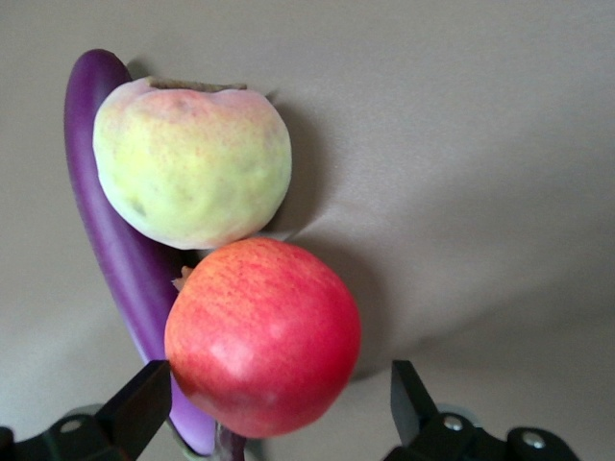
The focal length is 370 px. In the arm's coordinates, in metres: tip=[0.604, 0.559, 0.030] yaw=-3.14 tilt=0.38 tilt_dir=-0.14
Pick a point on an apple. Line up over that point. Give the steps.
Apple: pixel (264, 336)
Spot straight below the gripper: (285, 367)
Gap right in the picture: about 0.009 m, after correcting for the viewing angle (in raw pixels, the point is left of the landing spot)
Gap up in the picture: about 0.027 m
Picture right, in the arm's axes = (cos(yaw), sin(yaw)) = (cos(-3.14), sin(-3.14)) = (-1.000, -0.002)
Picture up, in the arm's axes = (-sin(yaw), cos(yaw)) = (0.002, -1.000)
Move = gap right * picture right + gap up * picture up = 0.009 * (-1.000, -0.002) + 0.027 * (0.002, -1.000) = (-0.009, -0.027) m
Target = tip + move = (0.604, 0.559) + (-0.009, -0.027) = (0.595, 0.532) m
Length of the move = sqrt((-0.009)^2 + (-0.027)^2) = 0.028 m
Lined up before moving (within 0.02 m)? 0.028 >= 0.02, so no
